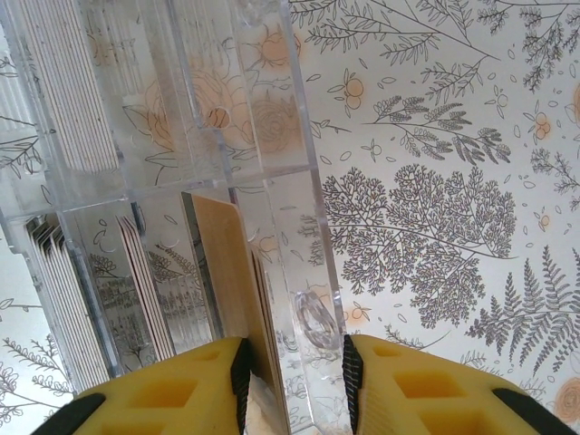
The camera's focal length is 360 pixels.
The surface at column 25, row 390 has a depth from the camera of 16 centimetres.
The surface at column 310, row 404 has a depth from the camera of 21 centimetres.
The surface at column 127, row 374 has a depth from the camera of 7 centimetres.
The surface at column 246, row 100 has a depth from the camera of 18 centimetres.
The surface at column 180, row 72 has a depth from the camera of 17 centimetres.
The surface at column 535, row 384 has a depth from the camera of 27 centimetres.
